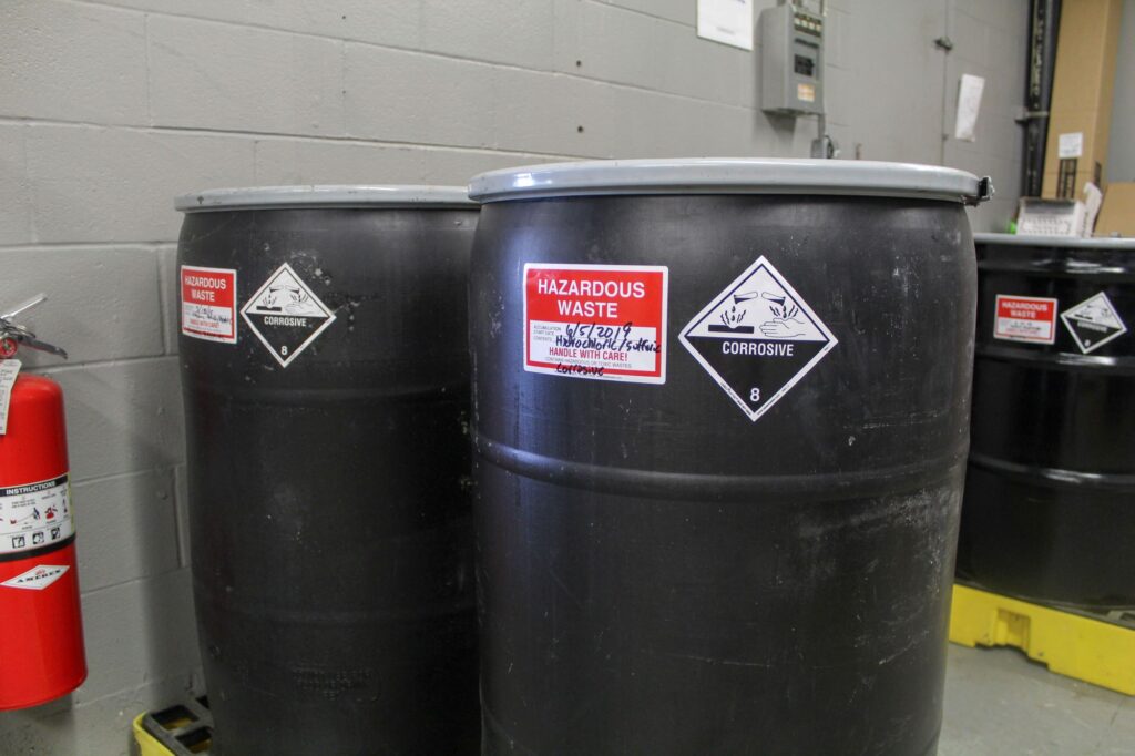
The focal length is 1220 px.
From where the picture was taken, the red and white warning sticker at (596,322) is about 128 centimetres away.
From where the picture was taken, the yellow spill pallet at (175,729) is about 197 centimetres away.
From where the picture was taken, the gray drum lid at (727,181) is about 123 centimetres away.
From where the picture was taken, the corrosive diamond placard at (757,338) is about 124 centimetres away.
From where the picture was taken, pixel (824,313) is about 125 centimetres away.
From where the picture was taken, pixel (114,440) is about 196 centimetres away.
